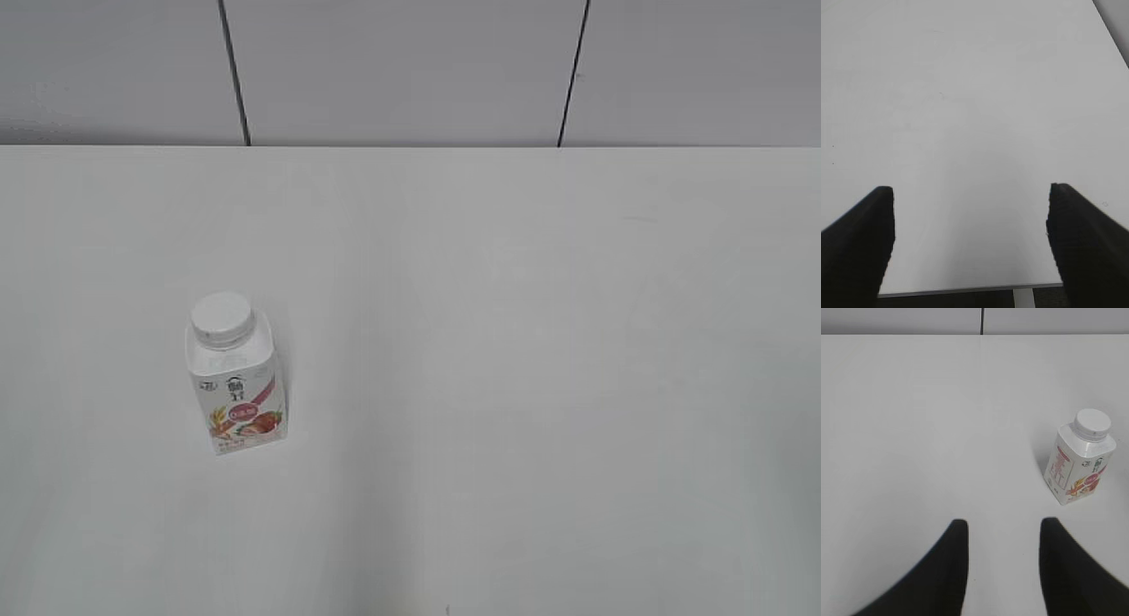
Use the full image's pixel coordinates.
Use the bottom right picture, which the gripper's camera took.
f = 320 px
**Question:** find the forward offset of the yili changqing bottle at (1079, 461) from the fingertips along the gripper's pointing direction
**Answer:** 238mm

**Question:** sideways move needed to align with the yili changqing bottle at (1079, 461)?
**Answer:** right 89mm

